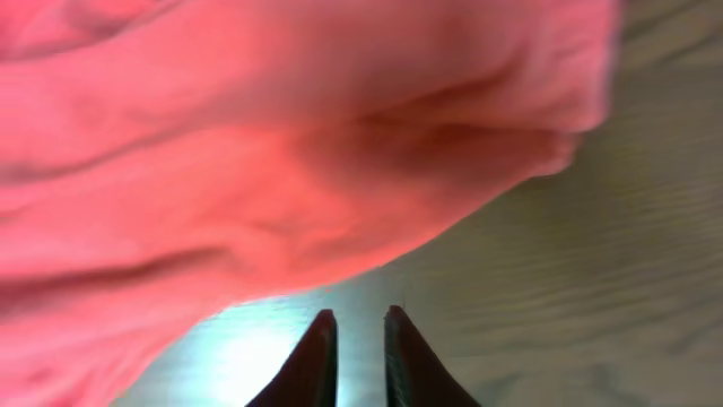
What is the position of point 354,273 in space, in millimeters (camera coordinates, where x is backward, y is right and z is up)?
(-213, -2, -41)

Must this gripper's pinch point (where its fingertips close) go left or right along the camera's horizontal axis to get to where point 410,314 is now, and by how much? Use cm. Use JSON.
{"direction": "right", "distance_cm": 3.1}

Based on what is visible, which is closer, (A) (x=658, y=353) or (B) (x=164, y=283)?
(B) (x=164, y=283)

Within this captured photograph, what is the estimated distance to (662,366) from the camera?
0.752 feet

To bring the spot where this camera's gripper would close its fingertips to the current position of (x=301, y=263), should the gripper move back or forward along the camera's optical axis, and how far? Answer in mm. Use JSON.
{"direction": "forward", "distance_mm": 116}

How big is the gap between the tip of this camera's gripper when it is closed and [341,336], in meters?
0.128

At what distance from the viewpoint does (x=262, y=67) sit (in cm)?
20.3

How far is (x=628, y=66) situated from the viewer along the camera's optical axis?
21.7 cm

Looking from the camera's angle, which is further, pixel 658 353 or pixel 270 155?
pixel 658 353

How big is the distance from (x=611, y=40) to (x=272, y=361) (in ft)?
0.902

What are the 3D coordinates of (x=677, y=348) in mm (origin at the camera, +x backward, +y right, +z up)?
(-229, 201, -92)

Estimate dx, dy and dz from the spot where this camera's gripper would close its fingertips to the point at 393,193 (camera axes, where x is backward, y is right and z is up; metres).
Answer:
(-0.117, 0.021, 0.040)

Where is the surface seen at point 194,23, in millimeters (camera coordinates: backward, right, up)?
(-199, -89, 98)

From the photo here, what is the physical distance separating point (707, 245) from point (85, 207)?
1.212ft

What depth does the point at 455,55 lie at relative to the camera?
0.687 feet

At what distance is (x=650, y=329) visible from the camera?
22.7 cm

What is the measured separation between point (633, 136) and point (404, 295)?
0.168 m

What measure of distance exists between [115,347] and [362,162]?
0.175 meters

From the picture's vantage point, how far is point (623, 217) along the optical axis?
0.727ft

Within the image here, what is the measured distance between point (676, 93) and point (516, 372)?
19.5cm

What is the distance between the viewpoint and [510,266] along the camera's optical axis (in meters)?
0.219

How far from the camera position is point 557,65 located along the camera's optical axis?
0.213 m

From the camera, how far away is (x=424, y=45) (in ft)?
0.683

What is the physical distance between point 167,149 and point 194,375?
0.130m
